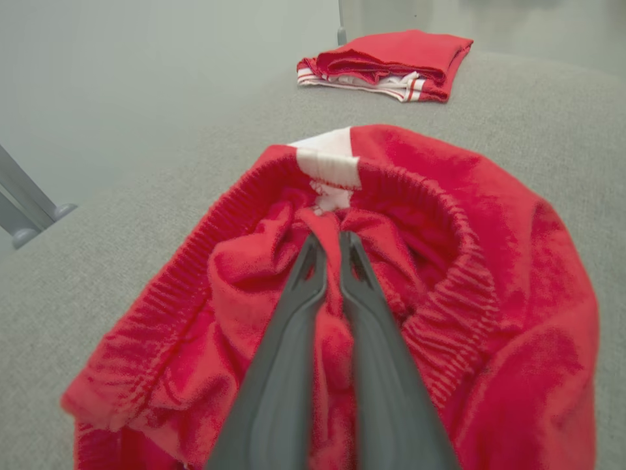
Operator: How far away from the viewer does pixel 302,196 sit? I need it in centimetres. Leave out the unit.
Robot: 12.1
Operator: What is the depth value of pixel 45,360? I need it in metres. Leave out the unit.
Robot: 0.191
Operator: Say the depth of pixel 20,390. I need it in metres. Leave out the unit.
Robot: 0.180
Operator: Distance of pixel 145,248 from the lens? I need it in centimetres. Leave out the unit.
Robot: 24.3
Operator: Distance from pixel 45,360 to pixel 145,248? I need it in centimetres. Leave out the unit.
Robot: 9.0
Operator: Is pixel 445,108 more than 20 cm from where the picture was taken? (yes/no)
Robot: Yes.
